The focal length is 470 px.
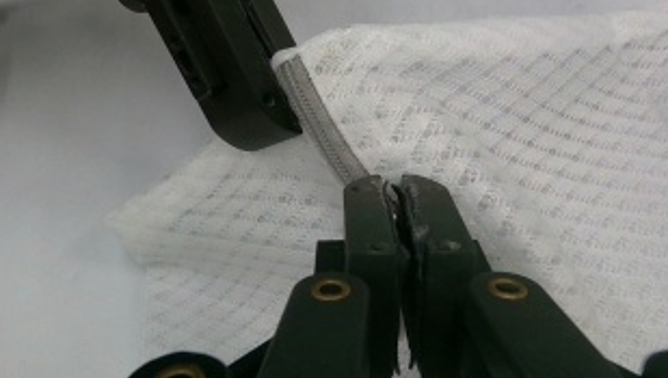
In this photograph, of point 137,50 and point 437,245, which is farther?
point 137,50

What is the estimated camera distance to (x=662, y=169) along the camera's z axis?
0.137 m

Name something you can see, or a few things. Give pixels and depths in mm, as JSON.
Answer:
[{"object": "grey zipper strip", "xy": [325, 139], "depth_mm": 103}]

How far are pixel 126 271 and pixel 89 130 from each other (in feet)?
0.227

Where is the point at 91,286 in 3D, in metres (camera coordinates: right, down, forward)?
(-0.080, 0.033, 0.160)

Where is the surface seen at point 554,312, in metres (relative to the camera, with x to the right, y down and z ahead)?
(0.031, 0.017, 0.062)

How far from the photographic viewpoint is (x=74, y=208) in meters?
0.179

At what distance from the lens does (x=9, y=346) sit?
156 mm

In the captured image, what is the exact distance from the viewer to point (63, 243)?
172 mm

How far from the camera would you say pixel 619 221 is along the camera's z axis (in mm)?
132

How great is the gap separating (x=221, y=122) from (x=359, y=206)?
4.7 cm

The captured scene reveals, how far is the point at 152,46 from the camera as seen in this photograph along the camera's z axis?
8.47 inches

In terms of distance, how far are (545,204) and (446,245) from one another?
0.077 metres

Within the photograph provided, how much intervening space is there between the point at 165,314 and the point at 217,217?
3.5 centimetres

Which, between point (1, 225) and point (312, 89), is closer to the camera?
point (312, 89)

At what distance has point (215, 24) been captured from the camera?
4.60 inches

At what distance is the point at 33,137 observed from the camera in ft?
0.662

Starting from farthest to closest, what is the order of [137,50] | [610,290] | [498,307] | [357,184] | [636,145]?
[137,50] → [636,145] → [610,290] → [357,184] → [498,307]
